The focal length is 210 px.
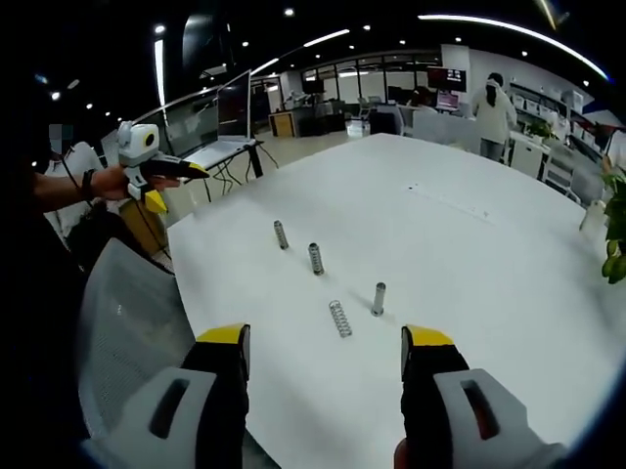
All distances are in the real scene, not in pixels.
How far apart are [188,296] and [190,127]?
21.020ft

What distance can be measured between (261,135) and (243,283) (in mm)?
6049

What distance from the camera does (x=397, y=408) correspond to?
0.156m

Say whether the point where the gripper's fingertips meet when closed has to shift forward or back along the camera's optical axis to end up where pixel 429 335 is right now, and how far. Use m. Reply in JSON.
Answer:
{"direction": "back", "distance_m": 0.042}

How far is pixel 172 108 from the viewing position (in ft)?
12.803

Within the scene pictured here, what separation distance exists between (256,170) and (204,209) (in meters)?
0.325

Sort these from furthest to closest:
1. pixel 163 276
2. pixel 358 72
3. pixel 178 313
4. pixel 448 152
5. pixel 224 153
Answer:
1. pixel 358 72
2. pixel 448 152
3. pixel 224 153
4. pixel 163 276
5. pixel 178 313

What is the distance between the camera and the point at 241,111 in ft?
1.778

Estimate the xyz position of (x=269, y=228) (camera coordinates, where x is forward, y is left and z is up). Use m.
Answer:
(0.450, 0.115, 0.024)

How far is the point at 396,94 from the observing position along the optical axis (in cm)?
407.7

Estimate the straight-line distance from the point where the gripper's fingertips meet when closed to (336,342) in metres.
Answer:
0.130

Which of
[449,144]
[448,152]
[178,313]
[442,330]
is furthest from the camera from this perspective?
[449,144]

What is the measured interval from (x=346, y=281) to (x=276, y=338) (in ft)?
0.439

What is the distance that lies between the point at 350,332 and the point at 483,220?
0.397 metres

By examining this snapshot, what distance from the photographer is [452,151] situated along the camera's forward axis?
762mm

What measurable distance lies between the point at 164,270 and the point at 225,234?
17.1 cm

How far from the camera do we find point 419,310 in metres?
0.250

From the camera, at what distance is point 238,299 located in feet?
1.002

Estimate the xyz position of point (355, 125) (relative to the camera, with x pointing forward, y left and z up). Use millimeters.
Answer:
(4872, -909, 3017)

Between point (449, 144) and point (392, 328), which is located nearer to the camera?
point (392, 328)

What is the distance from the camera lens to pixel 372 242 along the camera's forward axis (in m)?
0.369

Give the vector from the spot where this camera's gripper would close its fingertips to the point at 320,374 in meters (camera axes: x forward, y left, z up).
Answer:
(0.079, 0.005, -0.096)

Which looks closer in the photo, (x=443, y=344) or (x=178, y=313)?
(x=443, y=344)

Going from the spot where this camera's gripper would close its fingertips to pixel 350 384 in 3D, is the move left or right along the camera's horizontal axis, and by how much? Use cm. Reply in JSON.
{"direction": "right", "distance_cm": 2.9}

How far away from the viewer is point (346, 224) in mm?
422

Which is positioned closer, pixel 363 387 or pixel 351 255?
pixel 363 387

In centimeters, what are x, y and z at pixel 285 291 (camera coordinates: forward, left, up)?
(31.0, 5.6, -8.1)
